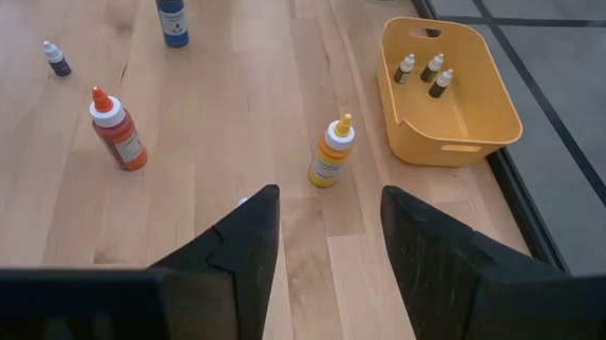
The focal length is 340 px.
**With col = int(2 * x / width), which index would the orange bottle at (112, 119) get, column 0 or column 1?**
column 0

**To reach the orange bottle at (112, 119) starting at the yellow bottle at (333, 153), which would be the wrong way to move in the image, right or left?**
right

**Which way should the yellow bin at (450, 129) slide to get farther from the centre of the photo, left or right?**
right

